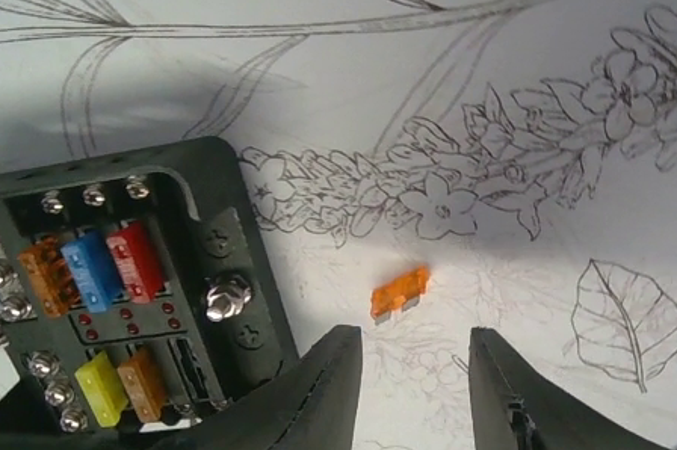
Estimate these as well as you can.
- The distance from the gripper fingertips to the fuse box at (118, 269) is what (centimeters)? A rough figure will do. Write numbers in words.
- Eight centimetres
- how far is the small orange fuse at (399, 295) in front of gripper along the direction its pointing
I need it in centimeters. A rough figure will do. Write numbers in words.
- Three centimetres
